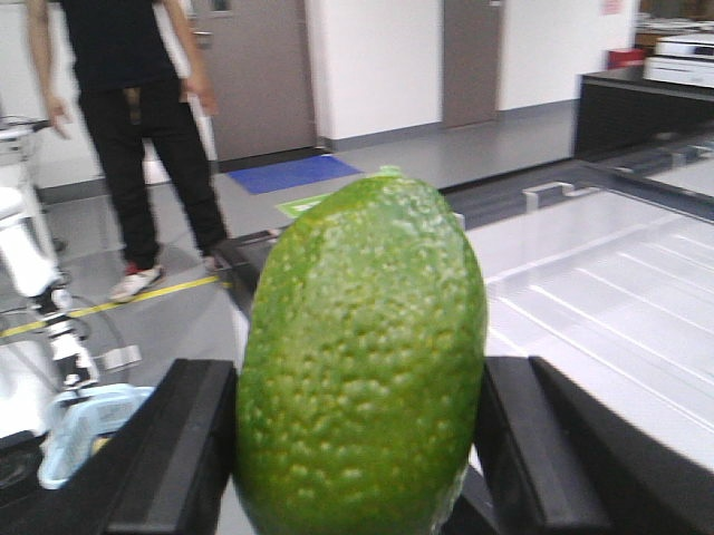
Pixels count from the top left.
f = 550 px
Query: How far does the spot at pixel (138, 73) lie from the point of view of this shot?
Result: roughly 2273 millimetres
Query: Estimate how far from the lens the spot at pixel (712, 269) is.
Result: roughly 846 millimetres
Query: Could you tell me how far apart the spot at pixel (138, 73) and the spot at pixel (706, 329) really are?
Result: roughly 2227 millimetres
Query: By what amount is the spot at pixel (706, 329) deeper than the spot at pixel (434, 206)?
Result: roughly 547 millimetres
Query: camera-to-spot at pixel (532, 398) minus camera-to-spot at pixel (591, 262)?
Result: roughly -715 millimetres
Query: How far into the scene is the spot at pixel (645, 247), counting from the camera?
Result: roughly 903 millimetres
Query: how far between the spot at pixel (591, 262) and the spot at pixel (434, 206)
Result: roughly 767 millimetres
